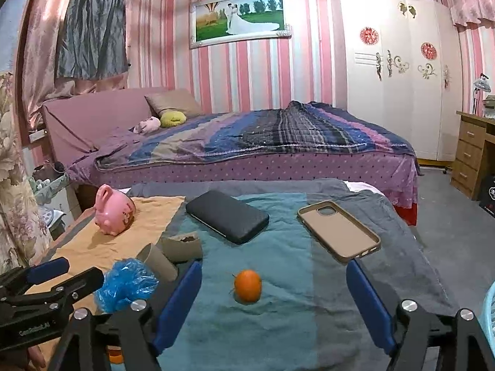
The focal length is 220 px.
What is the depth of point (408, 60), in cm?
167.1
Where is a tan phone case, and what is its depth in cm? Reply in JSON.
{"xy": [339, 231], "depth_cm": 32.7}
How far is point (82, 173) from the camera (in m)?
1.00
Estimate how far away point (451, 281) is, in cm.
71.2
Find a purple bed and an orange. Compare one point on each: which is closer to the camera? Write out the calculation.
Purple bed: at (254, 143), depth ≈ 94.4 cm
Orange: at (247, 285), depth ≈ 23.3 cm
Compare the depths: 23.3 < 94.4
Closer: orange
